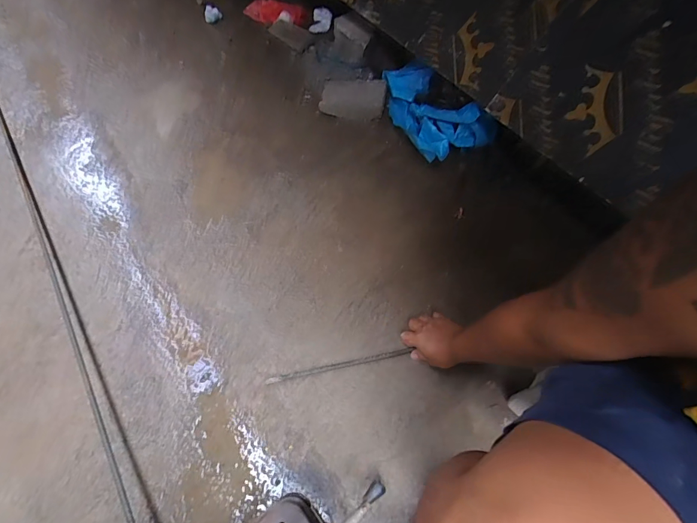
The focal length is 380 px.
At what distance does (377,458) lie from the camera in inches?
27.04

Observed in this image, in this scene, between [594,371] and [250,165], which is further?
[250,165]

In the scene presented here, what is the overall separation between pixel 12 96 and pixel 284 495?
1537 mm

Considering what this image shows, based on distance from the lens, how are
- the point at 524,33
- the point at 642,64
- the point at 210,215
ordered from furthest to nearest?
the point at 210,215 > the point at 524,33 > the point at 642,64

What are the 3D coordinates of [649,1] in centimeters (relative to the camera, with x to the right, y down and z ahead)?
(53.1, -45.8, 66.6)

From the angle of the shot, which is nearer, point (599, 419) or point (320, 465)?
point (599, 419)

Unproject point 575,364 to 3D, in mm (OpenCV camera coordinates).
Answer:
(228, 103, 380)

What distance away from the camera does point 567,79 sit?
0.753 meters

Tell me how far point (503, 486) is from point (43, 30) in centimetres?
206.4

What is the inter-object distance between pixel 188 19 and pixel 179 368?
1348 mm

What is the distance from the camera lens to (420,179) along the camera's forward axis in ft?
3.419

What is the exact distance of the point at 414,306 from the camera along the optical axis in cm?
84.1

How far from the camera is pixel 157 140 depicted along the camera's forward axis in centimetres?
113.5

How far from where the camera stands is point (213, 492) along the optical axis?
0.678 m

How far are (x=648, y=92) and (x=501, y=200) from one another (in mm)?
352

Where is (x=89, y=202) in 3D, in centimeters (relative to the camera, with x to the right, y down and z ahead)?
(-68.7, -15.6, 100.4)

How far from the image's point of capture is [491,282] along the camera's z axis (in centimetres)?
83.7

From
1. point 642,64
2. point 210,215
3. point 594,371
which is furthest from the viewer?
point 210,215

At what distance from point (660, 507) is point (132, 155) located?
1284 millimetres

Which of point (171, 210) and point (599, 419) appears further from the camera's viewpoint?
point (171, 210)

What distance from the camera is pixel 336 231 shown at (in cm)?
94.3

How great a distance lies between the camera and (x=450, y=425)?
72.0cm

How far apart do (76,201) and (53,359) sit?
0.428m
